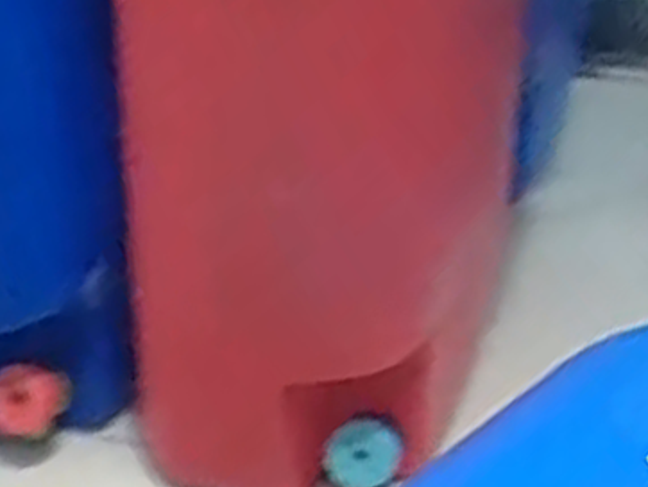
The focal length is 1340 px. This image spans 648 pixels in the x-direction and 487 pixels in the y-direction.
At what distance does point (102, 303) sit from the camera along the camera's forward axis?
78.0 centimetres

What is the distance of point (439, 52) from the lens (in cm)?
72.5

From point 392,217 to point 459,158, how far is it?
0.07 meters

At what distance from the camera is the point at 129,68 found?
0.66 m

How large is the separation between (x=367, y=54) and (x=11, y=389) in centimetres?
28.8

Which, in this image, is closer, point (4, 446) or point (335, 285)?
point (335, 285)

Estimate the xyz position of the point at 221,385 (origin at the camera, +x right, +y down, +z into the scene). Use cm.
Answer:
(-5.5, 7.6, 72.8)

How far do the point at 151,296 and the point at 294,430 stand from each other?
10.6cm

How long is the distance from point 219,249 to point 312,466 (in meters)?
0.14

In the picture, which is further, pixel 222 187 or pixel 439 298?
pixel 439 298

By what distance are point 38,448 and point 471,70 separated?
1.120 feet

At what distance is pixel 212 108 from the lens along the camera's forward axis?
0.65 meters

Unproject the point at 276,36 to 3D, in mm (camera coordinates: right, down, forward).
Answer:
(-22, -97, 625)

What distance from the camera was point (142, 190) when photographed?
69.4 centimetres

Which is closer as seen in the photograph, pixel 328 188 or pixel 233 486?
pixel 328 188

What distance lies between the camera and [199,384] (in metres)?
0.74

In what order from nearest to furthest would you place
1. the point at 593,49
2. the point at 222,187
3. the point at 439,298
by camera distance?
the point at 222,187 → the point at 439,298 → the point at 593,49

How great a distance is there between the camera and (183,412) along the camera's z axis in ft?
2.48

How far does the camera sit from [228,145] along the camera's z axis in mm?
662

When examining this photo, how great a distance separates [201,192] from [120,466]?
214 millimetres

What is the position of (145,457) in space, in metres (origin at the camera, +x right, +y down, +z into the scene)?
(-0.106, 0.127, 0.814)

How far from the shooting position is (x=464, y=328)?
0.78 meters

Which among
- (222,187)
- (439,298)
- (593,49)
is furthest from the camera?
(593,49)
